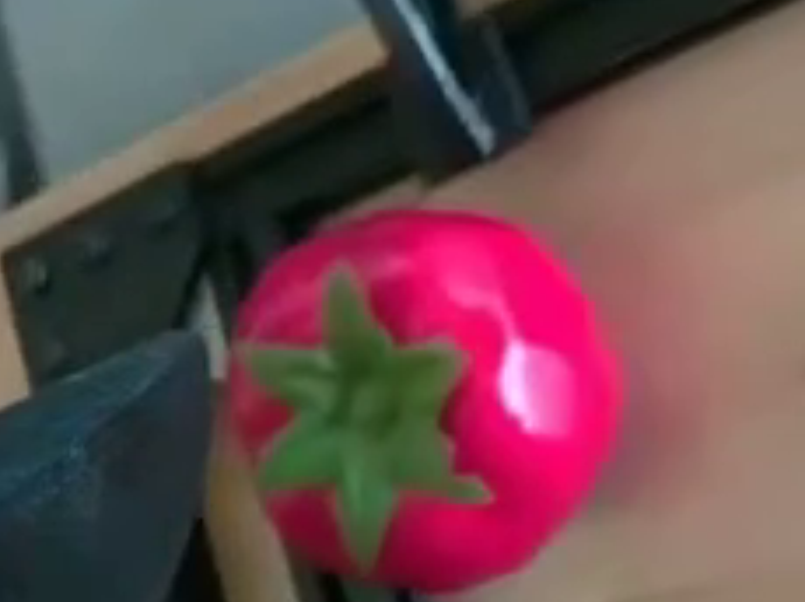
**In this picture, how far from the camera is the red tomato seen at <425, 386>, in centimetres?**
17.8 centimetres from the camera.

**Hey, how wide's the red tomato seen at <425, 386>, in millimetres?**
62 millimetres wide.

